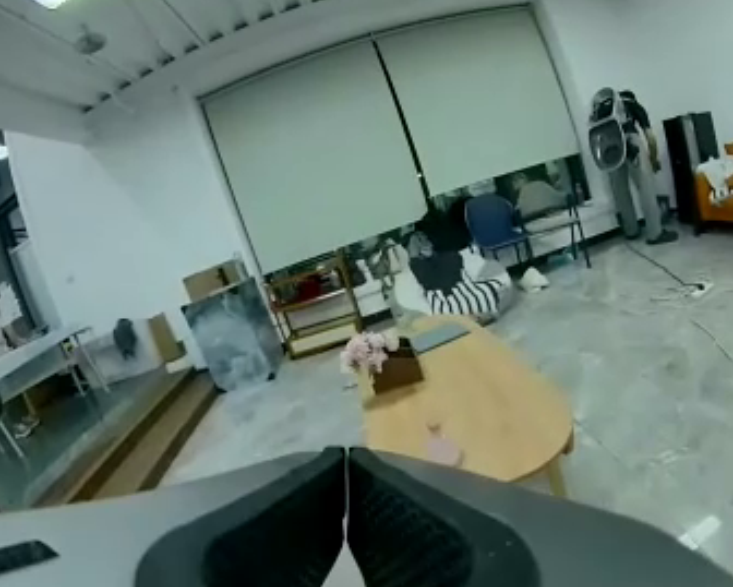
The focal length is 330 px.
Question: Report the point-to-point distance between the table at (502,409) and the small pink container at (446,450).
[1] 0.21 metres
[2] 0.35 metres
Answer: 1

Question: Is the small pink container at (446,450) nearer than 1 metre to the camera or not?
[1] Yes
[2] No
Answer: 1

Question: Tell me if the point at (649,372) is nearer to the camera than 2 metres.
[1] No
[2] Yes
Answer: 2

